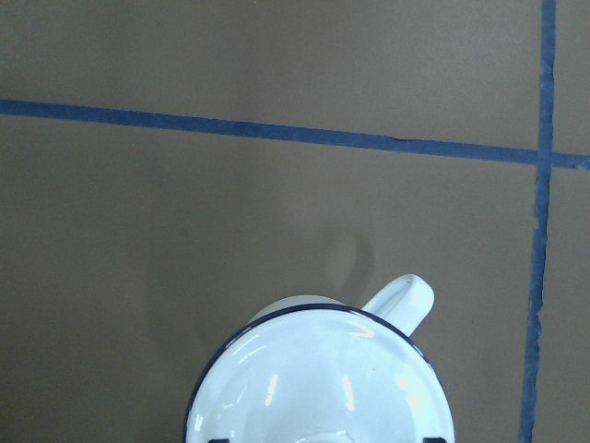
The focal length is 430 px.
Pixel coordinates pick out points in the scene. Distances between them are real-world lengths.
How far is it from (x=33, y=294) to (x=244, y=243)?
140mm

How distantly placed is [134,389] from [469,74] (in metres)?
0.302

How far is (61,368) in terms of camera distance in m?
0.274

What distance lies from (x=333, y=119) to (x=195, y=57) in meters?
0.100

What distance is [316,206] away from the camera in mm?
281

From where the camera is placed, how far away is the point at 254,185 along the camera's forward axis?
281 millimetres

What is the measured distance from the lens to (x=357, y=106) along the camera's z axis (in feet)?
0.933

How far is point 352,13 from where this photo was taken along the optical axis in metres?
0.287

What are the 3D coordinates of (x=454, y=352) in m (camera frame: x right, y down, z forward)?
(0.104, 0.084, 0.279)

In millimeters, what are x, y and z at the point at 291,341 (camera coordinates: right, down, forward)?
(-1, 47, 170)

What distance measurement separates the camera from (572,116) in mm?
287

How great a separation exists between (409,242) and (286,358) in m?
0.142

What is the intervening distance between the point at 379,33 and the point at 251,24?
86mm

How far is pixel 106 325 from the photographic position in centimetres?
27.5

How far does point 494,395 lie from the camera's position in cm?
27.8

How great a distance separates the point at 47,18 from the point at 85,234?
0.147m

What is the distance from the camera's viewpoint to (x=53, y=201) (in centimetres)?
27.8

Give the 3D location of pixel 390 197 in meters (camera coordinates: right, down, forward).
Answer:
(0.063, -0.017, 0.282)
